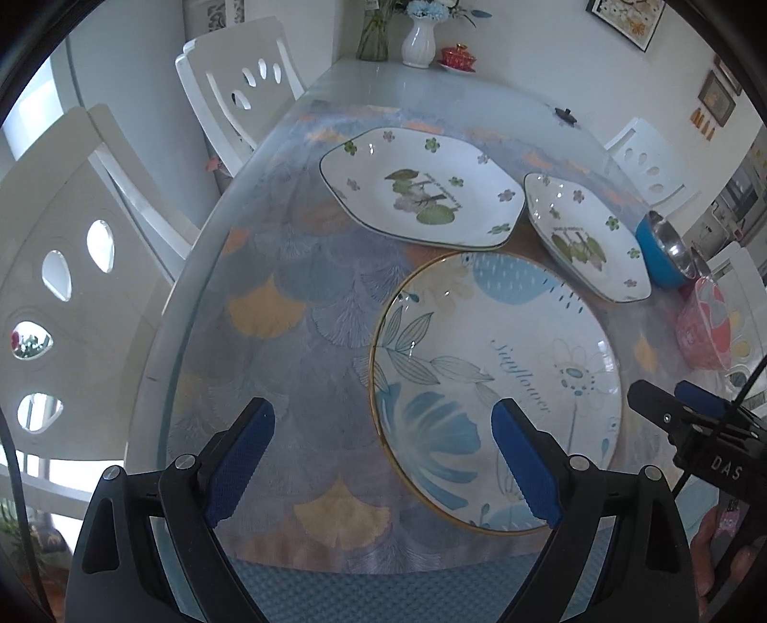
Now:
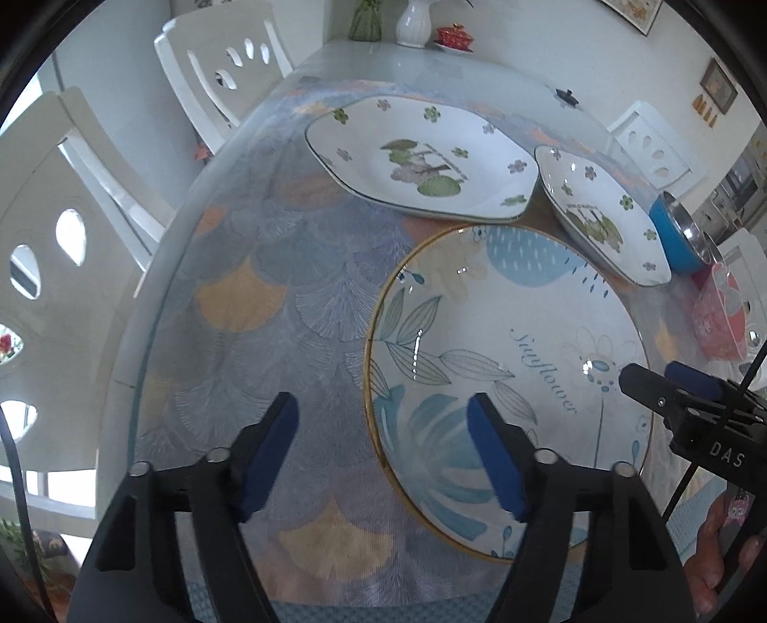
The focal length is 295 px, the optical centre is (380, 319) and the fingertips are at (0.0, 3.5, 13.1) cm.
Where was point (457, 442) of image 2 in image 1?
[442, 431]
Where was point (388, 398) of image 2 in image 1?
[387, 393]
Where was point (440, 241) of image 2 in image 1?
[433, 266]
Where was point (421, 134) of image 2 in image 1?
[421, 164]
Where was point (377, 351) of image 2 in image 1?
[379, 355]
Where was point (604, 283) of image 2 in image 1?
[579, 301]
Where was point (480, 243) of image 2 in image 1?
[467, 267]
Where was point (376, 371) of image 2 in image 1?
[378, 370]
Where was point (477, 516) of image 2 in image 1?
[460, 493]
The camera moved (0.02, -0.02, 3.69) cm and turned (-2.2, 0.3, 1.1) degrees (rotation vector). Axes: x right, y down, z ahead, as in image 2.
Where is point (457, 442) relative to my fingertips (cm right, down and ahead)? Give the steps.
Match in image 1: (442, 431)
Lens distortion: too large to triangulate
Depth: about 13.6 cm
Right of the camera: about 3.9 cm
Down from the camera: about 6.2 cm
From the fingertips = (right, down, depth) - fingertips = (3.9, 6.2, 13.6) - (0.0, 3.5, 13.1) = (3.9, 2.7, 0.5) cm
Would closing now pinch that exact spot? no
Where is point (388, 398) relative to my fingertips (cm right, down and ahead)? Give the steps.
Match in image 1: (387, 393)
Lens distortion: small
With the camera's turn undone = (387, 393) rotated by (2.2, -0.3, -1.1) degrees = (387, 381)
Parallax in y = 381 - 398 = -17 px
Pixels from centre = 381 - 319 = 62 px
Depth = (focal length * move down - pixels from centre * move ahead) / parallax = (295 * (-0.02) - 62 * 3.69) / (-17) = (-5.9 - 228.78) / (-17) = -234.68 / (-17) = 13.8 cm
Right of the camera = (x - centre x) * depth / focal length = (388 - 380) * 13.8 / 295 = 0.4 cm
Down from the camera = (y - centre y) * depth / focal length = (398 - 319) * 13.8 / 295 = 3.7 cm
From the fingertips = (right, down, depth) - fingertips = (0.4, 3.7, 13.8) - (0.0, 3.5, 13.1) = (0.4, 0.2, 0.7) cm
Would closing now pinch that exact spot? maybe
